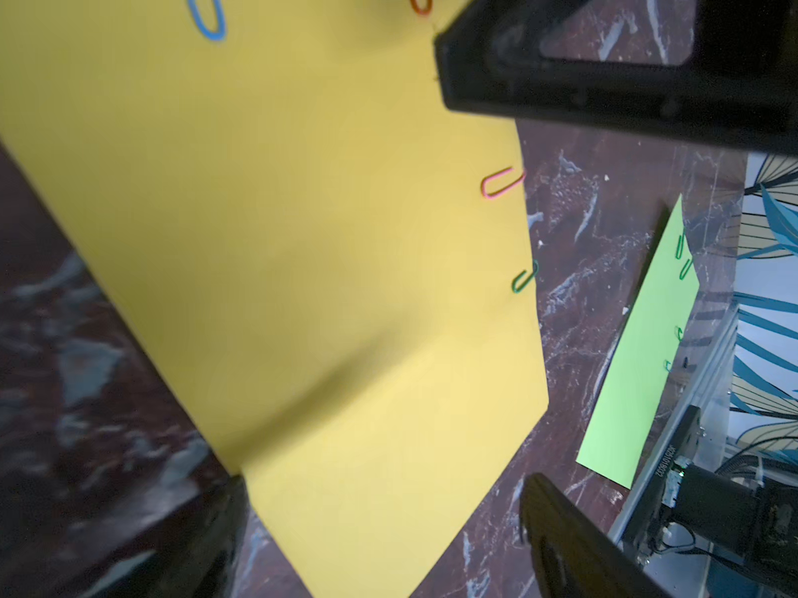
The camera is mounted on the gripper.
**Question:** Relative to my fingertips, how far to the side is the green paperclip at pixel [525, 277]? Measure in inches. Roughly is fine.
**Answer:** 3 inches to the right

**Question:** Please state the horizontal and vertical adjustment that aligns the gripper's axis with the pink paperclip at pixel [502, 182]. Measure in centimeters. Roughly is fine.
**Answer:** 5 centimeters to the right, 6 centimeters up

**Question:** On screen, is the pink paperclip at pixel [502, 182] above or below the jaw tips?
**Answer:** above

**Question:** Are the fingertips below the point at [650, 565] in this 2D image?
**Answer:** no

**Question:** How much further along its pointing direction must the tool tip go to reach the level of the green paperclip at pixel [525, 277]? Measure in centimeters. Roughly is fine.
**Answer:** 9 centimeters

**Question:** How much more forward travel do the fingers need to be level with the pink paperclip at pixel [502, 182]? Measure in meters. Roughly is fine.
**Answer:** 0.09 meters

